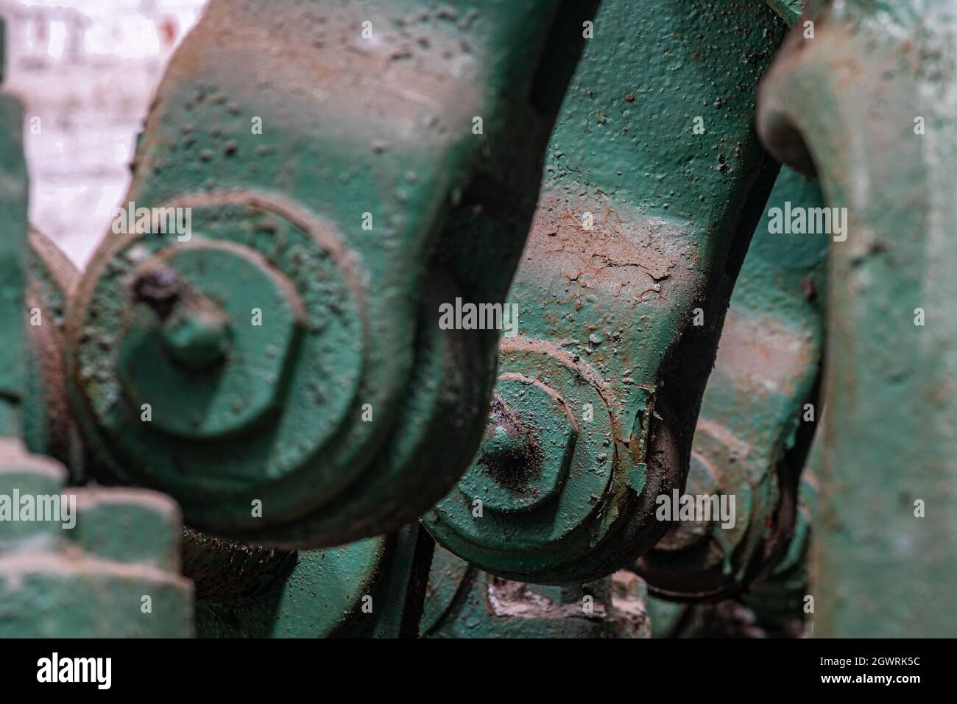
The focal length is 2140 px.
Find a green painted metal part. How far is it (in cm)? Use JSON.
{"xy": [751, 414], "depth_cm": 125.7}
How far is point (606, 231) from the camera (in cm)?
102.0
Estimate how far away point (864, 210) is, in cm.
74.4
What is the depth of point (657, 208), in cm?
101.4
